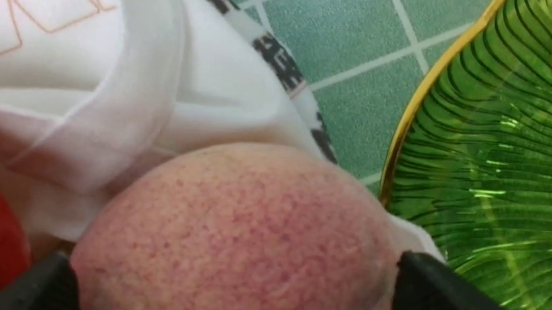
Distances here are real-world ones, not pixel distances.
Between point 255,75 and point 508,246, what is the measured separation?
0.118 meters

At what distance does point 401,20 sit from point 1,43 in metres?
0.144

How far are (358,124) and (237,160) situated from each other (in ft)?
0.356

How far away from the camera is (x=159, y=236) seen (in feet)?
0.359

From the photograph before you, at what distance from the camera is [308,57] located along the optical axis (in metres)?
0.224

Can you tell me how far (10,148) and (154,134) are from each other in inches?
1.31

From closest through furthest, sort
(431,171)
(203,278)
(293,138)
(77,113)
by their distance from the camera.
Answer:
(203,278) → (77,113) → (293,138) → (431,171)

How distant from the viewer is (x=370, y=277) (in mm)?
115

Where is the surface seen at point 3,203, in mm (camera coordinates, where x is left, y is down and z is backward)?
(59, 10, -126)

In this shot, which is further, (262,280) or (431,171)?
(431,171)

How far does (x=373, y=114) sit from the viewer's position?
222mm

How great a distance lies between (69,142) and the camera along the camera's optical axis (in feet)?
0.443

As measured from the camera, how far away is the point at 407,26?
22.6 cm

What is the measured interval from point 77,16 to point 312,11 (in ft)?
0.352

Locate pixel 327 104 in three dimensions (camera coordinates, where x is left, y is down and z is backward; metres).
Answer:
(-0.019, -0.019, -0.222)

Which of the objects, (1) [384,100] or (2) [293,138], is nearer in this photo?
(2) [293,138]

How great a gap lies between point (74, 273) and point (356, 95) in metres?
0.136

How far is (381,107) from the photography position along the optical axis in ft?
0.730

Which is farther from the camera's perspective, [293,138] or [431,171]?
[431,171]

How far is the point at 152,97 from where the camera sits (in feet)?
0.459

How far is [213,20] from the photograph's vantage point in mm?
149

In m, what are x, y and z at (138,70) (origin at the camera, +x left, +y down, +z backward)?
(0.032, -0.020, -0.136)

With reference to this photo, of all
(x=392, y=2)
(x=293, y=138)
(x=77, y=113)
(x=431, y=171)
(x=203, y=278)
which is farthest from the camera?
(x=392, y=2)
